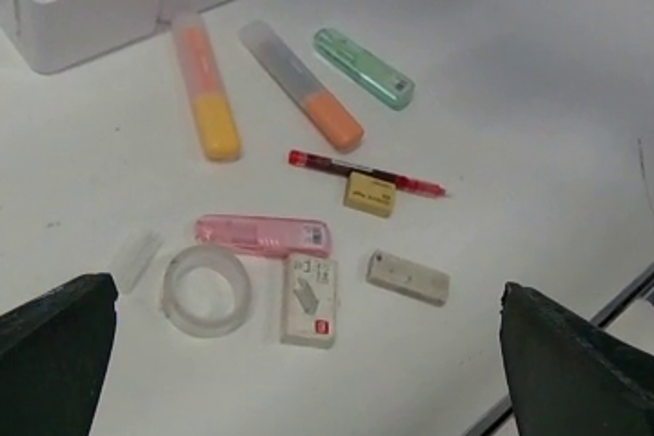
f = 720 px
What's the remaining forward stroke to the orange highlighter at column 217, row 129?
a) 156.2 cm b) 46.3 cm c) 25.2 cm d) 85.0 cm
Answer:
c
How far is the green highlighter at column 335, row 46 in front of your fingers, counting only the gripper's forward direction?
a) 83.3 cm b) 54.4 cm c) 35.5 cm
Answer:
c
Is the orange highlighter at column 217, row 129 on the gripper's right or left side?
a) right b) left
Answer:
b
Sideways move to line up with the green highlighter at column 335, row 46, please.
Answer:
right: 0.5 cm
